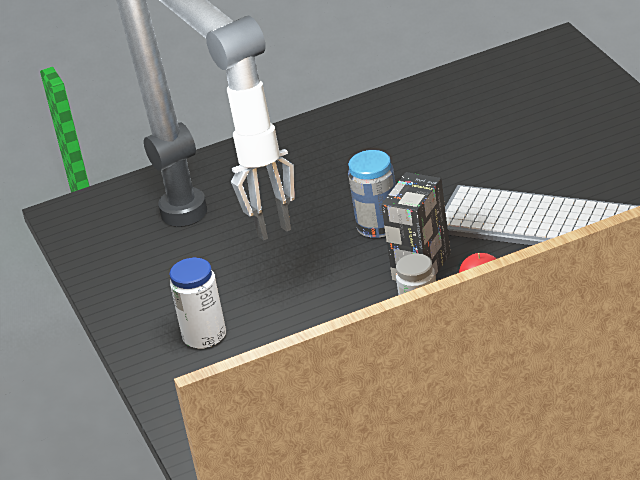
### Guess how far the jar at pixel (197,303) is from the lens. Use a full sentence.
In camera coordinates, the jar at pixel (197,303) has a depth of 3.17 m.

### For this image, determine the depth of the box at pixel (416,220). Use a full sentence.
The distance between the lens and the box at pixel (416,220) is 3.20 m.

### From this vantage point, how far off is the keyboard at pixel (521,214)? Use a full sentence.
The camera sees the keyboard at pixel (521,214) at a depth of 3.38 m.

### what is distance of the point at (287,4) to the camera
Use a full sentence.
As far as I can tell, the point at (287,4) is 5.92 m from the camera.

